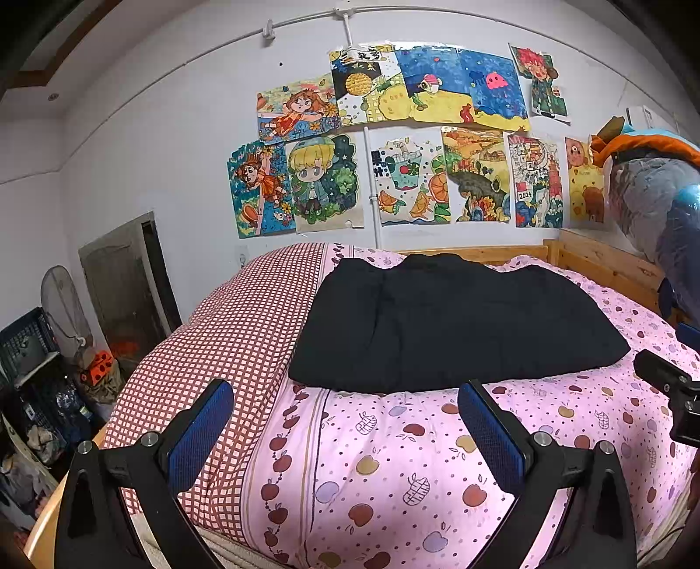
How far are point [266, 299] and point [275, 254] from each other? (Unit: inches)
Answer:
about 7.7 inches
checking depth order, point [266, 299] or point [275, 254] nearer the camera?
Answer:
point [266, 299]
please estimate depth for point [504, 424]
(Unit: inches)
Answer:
about 2.8 inches
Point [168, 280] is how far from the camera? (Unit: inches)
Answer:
about 45.0 inches
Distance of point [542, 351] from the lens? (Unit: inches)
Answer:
about 10.9 inches
